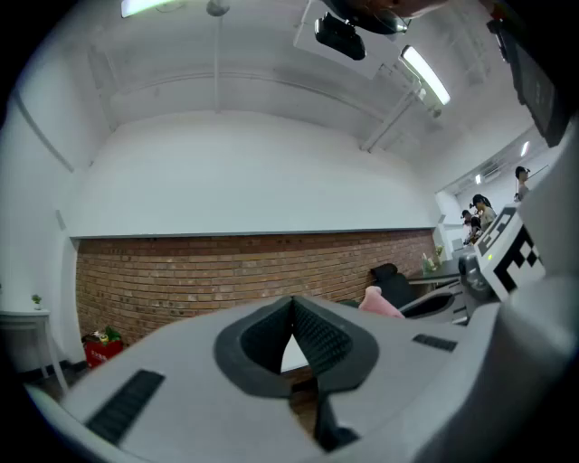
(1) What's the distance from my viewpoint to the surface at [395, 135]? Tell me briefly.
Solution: Roughly 189 cm from the viewpoint.
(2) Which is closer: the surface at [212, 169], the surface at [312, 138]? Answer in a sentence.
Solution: It's the surface at [212, 169].
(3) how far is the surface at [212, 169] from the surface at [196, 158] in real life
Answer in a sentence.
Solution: That's roughly 23 cm.
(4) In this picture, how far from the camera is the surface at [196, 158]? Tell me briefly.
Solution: Looks like 104 cm.
